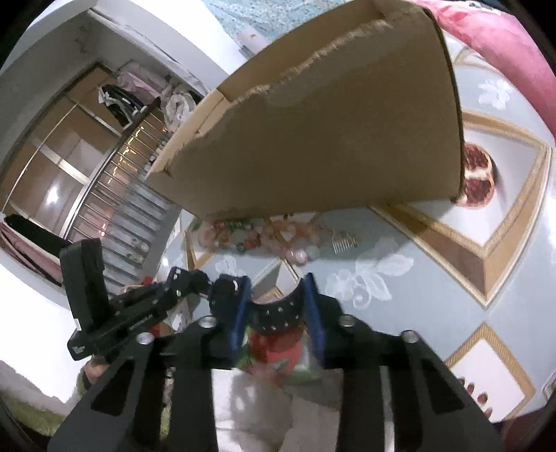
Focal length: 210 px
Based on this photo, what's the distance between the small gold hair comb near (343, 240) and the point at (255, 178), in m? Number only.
0.080
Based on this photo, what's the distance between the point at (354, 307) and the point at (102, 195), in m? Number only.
2.692
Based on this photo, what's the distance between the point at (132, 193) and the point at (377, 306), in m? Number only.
2.723
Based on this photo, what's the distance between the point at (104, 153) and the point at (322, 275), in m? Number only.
2.892
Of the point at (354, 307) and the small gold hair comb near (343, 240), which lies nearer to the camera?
point at (354, 307)
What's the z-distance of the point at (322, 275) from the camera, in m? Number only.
0.147
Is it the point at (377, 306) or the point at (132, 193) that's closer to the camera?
point at (377, 306)
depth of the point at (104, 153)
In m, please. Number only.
1.859
